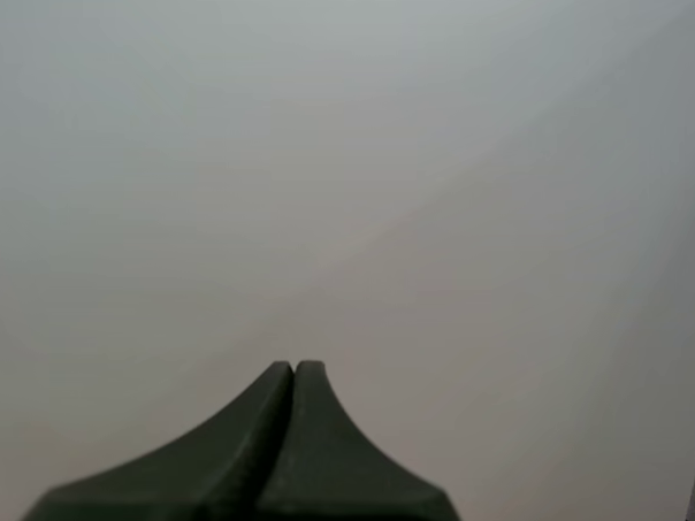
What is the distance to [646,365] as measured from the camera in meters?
0.43

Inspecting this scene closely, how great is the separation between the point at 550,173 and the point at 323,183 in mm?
190

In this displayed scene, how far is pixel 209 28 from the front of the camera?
0.32 metres

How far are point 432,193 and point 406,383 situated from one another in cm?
17.9

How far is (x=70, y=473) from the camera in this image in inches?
16.90

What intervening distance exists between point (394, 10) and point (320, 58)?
0.07m

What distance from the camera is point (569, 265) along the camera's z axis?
0.40 meters

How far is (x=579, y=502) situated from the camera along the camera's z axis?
0.48 metres

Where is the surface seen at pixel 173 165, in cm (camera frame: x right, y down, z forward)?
(-13.7, -7.5, 34.9)

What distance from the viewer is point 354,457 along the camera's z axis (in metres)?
0.07

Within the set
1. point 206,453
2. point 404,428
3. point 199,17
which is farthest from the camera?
point 404,428

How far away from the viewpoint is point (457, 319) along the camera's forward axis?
0.41 meters

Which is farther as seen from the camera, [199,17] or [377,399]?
[377,399]

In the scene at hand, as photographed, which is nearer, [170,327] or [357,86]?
[357,86]

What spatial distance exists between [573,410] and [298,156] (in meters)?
0.36

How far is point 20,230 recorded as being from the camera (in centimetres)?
35.7

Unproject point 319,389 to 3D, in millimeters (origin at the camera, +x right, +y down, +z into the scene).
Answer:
(-6, 29, 100)

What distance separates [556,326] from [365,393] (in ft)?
0.62

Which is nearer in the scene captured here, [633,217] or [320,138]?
[320,138]

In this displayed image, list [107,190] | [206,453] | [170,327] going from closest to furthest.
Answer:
[206,453] → [107,190] → [170,327]

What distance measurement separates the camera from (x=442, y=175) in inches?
14.45

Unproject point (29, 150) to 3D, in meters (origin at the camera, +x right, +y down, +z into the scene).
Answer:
(-0.245, -0.085, 0.339)

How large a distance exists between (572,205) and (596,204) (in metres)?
0.02
